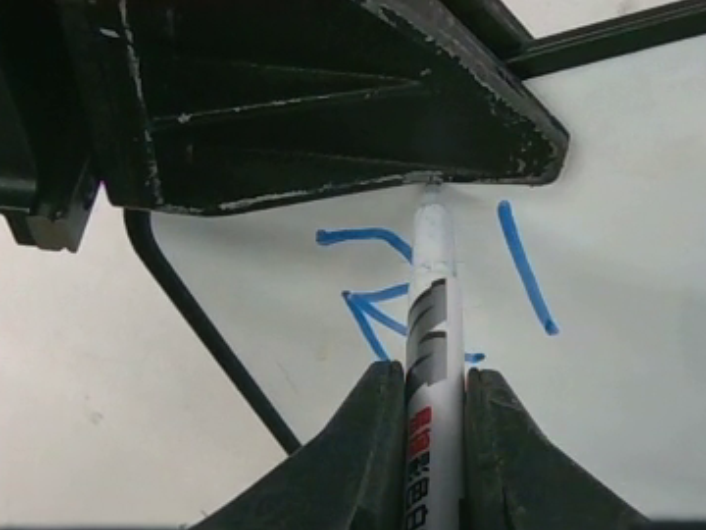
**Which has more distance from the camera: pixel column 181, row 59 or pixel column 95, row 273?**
pixel column 95, row 273

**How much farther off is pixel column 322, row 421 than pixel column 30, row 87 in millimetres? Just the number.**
112

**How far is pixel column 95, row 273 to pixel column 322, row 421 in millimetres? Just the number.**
298

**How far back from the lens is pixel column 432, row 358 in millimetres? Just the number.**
139

